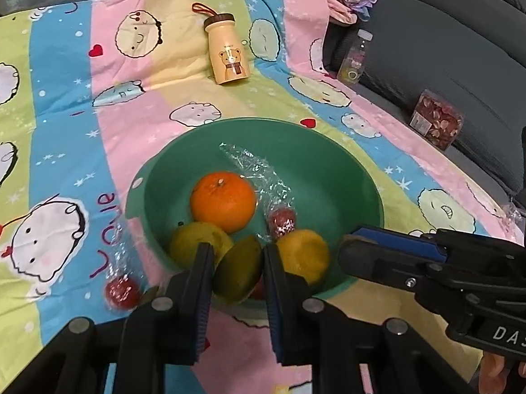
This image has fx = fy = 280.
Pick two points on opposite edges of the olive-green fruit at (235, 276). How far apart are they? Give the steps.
True size ~ 2.9 cm
Endpoints: (221, 298), (260, 241)
Size in the image = sqrt((260 - 221)**2 + (298 - 241)**2) = 69 px
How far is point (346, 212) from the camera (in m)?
0.27
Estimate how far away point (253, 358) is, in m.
0.19
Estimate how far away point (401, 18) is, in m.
0.60
